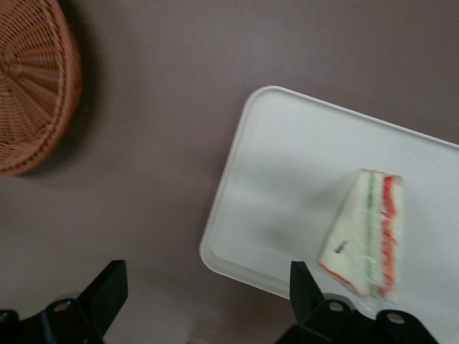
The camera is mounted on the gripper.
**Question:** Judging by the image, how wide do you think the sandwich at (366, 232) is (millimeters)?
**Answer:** I'd put it at 82 mm.

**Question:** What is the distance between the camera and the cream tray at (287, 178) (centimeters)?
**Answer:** Roughly 35.9 cm from the viewpoint.

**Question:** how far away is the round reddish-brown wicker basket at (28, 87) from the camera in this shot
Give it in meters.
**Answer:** That's 0.374 m.

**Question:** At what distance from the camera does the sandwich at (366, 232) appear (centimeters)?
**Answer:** About 31.3 cm from the camera.

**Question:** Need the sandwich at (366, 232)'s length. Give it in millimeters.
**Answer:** Maybe 145 mm.

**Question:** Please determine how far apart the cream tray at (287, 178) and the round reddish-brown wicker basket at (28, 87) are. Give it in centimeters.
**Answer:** That's roughly 36.9 cm.

